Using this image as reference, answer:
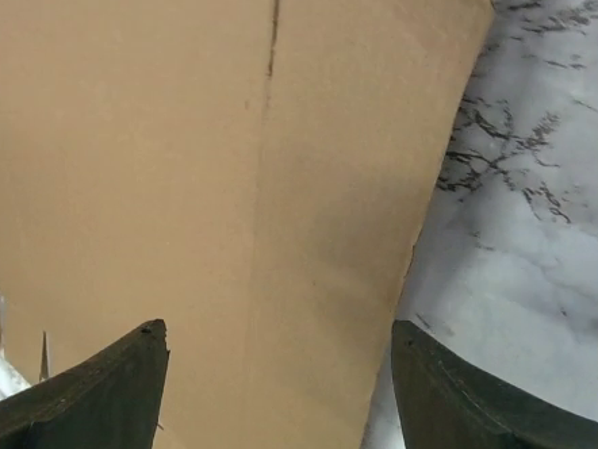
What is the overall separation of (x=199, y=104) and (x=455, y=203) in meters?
0.103

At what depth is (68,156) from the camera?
272 mm

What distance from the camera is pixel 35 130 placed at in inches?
11.08

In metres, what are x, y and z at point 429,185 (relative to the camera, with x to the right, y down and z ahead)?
(0.038, -0.011, 0.157)

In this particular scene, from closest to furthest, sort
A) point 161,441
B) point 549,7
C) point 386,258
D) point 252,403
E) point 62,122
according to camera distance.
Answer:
point 549,7
point 386,258
point 252,403
point 62,122
point 161,441

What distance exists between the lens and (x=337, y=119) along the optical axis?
17.0 cm

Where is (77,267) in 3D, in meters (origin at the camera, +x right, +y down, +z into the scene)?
(-0.127, 0.025, 0.303)

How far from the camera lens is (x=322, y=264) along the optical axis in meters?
0.191

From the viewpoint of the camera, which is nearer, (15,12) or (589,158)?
(589,158)

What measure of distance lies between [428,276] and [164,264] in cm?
13.1

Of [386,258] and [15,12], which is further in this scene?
[15,12]

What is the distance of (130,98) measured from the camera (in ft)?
0.747

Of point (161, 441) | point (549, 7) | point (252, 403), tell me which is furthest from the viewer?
point (161, 441)

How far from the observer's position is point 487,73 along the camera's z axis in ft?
0.485

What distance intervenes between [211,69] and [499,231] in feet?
0.377

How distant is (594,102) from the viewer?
13.4cm

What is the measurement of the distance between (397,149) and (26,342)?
13.51 inches

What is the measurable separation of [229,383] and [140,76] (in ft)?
0.465

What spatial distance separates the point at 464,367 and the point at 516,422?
0.029m

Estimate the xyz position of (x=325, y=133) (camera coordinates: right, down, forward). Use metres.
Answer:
(0.009, -0.029, 0.174)

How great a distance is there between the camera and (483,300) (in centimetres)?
16.5

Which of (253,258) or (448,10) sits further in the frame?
(253,258)

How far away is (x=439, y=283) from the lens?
0.568ft
